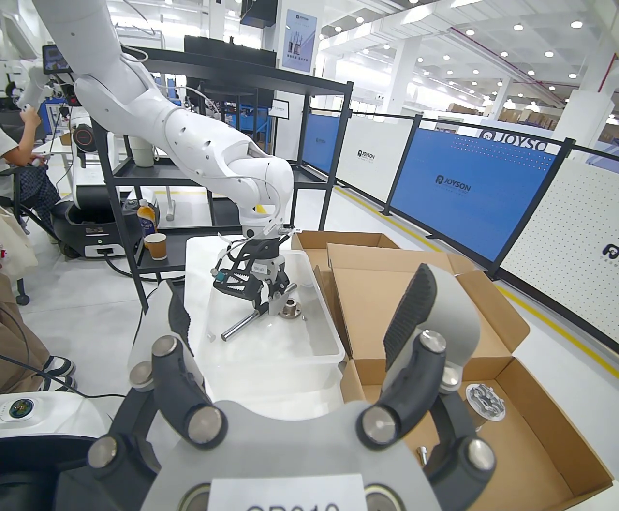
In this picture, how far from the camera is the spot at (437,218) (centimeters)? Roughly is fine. I'd estimate 238 cm.
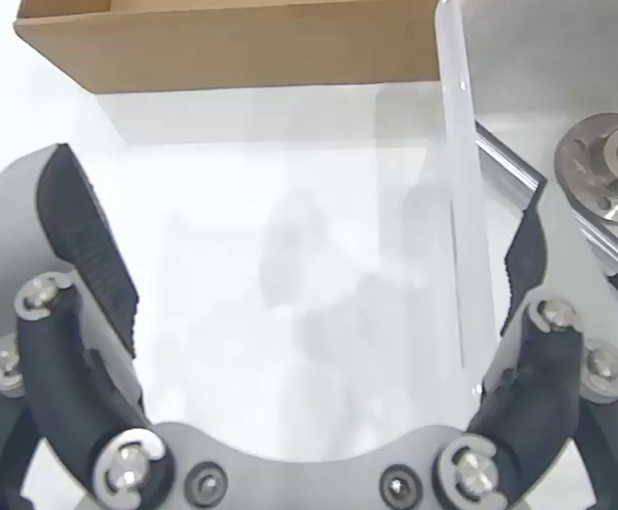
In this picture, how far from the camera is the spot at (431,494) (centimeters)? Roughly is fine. I'd estimate 7 cm.
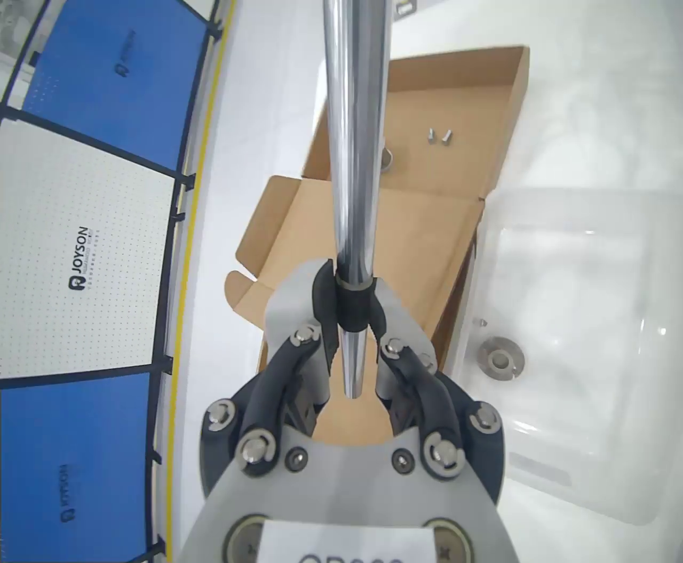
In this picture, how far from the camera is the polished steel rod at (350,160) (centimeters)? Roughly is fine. I'd estimate 8 cm.
